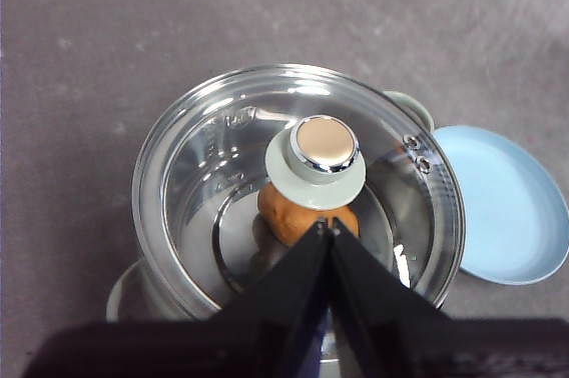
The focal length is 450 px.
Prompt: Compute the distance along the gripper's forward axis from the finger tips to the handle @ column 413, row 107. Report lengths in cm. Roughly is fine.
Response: 31

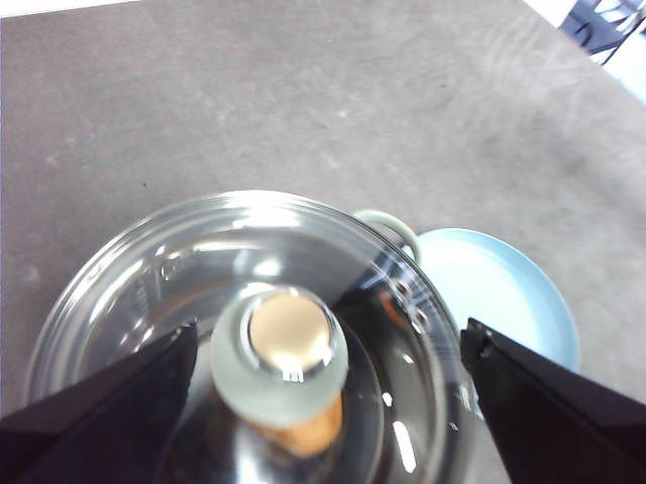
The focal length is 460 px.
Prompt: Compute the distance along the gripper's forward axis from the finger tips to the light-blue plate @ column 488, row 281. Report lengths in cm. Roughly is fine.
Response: 34

